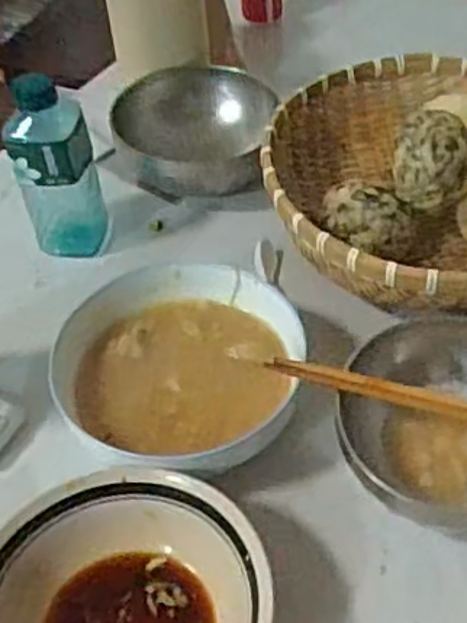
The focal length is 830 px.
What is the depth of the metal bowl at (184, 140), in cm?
77.6
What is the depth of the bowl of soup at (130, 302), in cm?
60.1
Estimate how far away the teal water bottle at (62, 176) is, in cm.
68.5
